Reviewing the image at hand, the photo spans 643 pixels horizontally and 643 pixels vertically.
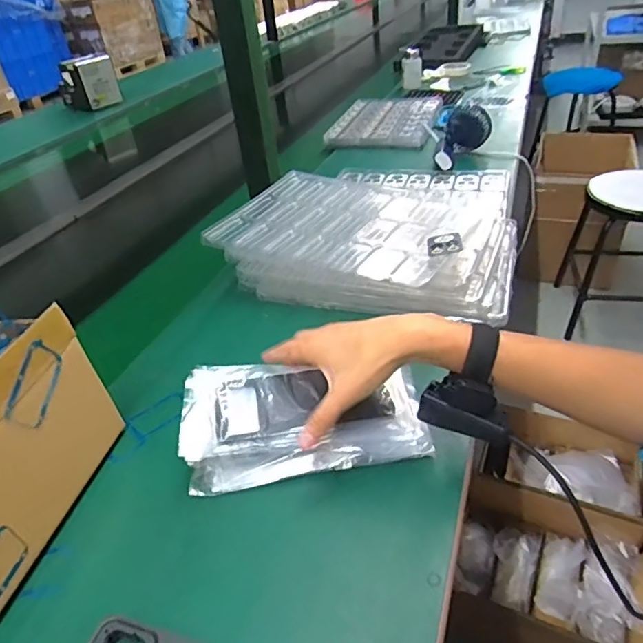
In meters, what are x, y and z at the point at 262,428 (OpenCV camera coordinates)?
(-0.051, 0.093, 0.452)

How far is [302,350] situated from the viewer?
0.455 metres

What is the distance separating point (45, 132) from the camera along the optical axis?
1753 millimetres

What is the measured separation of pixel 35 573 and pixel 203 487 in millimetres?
138

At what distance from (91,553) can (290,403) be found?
0.198 m

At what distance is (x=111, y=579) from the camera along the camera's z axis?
395 millimetres

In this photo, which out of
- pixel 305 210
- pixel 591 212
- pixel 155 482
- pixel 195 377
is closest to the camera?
pixel 155 482

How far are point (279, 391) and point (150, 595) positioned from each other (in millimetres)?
192

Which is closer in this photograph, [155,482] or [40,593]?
[40,593]

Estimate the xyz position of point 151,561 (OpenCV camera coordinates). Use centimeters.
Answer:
(-13.1, 18.5, 40.4)

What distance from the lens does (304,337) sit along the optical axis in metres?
0.471

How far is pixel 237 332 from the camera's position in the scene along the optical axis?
25.44 inches

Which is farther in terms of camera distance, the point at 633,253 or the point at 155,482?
the point at 633,253

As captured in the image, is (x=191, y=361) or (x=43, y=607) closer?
(x=43, y=607)

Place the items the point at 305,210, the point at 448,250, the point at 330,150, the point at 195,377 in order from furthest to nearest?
the point at 330,150, the point at 305,210, the point at 448,250, the point at 195,377

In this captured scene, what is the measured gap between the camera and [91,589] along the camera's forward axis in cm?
39.0

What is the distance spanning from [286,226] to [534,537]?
785 mm

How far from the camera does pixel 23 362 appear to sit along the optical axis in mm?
402

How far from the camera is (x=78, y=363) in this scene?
0.456 metres

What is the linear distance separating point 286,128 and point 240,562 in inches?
102.76

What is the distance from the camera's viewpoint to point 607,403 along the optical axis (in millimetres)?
382

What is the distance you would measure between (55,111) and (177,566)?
184.6 centimetres

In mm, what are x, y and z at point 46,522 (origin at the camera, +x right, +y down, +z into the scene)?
(-220, 161, 418)
